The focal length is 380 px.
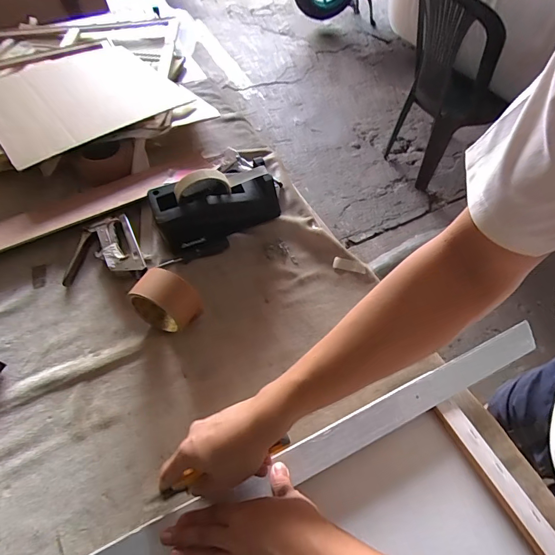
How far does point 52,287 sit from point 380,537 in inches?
22.43

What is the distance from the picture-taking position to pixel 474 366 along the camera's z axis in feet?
1.669

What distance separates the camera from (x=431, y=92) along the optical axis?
1.566m

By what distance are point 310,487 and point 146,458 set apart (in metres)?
0.198

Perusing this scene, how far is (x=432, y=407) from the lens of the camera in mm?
482

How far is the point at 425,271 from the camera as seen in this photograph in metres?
0.331

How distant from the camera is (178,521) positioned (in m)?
0.402

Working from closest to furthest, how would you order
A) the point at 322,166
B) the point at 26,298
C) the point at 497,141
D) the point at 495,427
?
the point at 497,141
the point at 495,427
the point at 26,298
the point at 322,166

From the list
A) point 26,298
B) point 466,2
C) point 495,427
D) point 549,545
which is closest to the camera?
point 549,545

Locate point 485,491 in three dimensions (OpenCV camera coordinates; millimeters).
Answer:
(243, 250, 446)

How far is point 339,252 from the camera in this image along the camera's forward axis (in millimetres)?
639

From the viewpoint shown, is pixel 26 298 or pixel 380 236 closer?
pixel 26 298

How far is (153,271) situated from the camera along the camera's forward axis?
528 mm

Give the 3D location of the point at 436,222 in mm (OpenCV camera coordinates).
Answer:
(725, -251, 1744)

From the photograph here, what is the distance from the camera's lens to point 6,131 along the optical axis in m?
0.750

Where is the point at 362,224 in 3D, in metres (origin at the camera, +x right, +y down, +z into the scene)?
(0.389, -0.239, 1.738)

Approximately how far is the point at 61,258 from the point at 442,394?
61.8 cm

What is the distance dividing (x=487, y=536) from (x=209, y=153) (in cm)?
76.3

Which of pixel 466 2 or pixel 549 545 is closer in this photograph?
pixel 549 545

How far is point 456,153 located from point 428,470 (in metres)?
1.969

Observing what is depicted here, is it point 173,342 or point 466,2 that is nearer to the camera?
point 173,342

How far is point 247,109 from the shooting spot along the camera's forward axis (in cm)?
223.3

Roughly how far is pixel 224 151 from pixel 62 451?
0.597 metres
